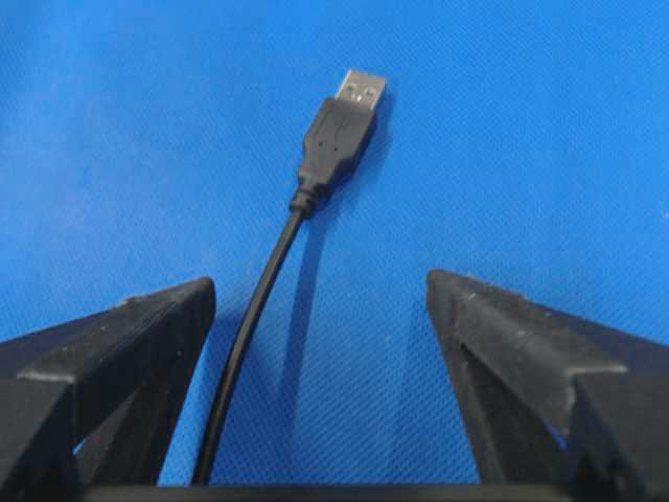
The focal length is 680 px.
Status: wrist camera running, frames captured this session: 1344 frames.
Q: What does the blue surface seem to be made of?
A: Textured woven fabric
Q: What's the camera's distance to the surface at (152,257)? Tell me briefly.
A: Looks like 177mm.
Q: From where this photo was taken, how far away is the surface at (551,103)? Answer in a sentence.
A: I'd say 186mm.
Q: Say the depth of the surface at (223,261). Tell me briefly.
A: About 175mm.
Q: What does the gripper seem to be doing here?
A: Handling a USB cable
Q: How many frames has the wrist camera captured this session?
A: The wrist camera has captured 1344 frames this session.
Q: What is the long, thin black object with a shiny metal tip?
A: A USB cable
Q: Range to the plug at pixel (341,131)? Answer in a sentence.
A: I'd estimate 176mm.
